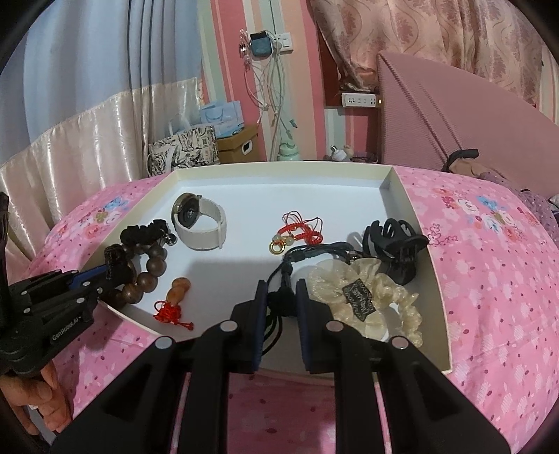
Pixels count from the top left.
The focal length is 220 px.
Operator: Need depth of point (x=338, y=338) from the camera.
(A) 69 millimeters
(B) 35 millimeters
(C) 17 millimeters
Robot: A
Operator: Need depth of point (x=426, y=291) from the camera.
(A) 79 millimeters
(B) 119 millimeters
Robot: B
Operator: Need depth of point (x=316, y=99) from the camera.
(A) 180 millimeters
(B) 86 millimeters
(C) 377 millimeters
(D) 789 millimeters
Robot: D
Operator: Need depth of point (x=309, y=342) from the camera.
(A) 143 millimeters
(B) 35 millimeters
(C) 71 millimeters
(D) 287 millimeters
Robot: C
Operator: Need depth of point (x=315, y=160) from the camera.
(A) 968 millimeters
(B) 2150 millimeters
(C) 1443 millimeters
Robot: A
